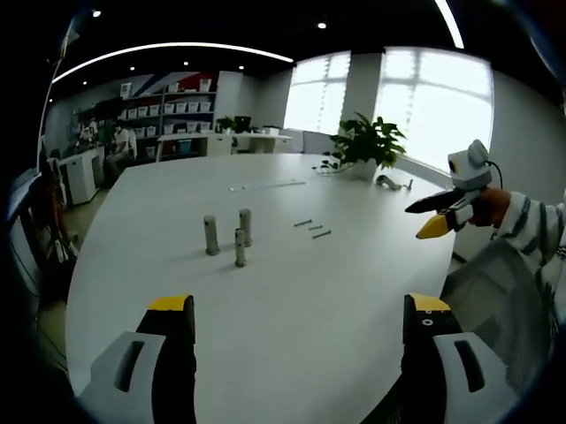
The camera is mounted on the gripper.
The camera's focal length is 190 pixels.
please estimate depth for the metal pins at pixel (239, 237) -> approx. 0.25m
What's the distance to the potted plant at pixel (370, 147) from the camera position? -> approx. 0.87m
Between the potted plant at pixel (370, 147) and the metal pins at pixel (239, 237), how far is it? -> approx. 0.87m
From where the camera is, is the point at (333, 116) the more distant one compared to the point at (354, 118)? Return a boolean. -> true
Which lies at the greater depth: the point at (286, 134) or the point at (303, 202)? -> the point at (286, 134)
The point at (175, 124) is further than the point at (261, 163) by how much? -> approx. 2.74m
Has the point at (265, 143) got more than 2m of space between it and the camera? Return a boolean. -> true
